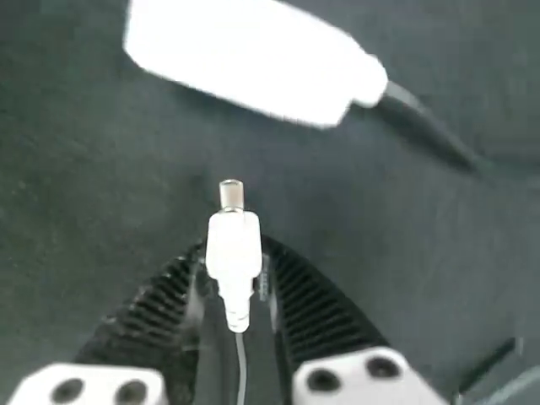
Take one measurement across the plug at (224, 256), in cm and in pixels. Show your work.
True size ≈ 1.7 cm
Opposite edges: (205, 256), (261, 256)
Size in the image = 261 − 205 = 56 px
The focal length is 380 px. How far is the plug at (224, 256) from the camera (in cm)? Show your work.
Distance = focal length × true size / size in the image = 380 × 1.7 / 56 = 11.5 cm
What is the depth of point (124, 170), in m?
0.128
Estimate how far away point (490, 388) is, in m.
0.178
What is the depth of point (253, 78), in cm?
9.4
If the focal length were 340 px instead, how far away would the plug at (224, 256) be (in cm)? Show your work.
Distance = focal length × true size / size in the image = 340 × 1.7 / 56 = 10.3 cm
